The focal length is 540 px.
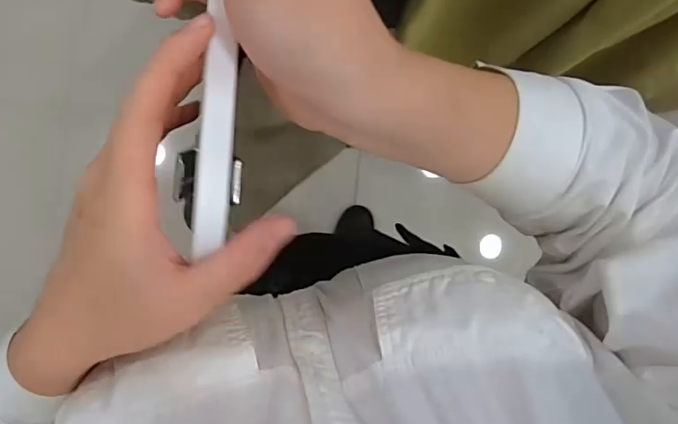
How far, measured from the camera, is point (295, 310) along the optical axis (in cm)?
27.8

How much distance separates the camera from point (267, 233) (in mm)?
199

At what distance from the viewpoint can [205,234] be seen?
194 mm

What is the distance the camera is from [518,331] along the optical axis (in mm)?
227

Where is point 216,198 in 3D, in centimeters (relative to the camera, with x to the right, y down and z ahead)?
(-4.4, -0.5, 19.1)

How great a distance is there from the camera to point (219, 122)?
185 millimetres

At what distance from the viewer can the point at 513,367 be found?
8.45 inches

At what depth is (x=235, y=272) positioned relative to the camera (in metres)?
0.201

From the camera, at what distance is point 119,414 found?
211 mm

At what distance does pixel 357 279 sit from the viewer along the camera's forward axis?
0.901ft
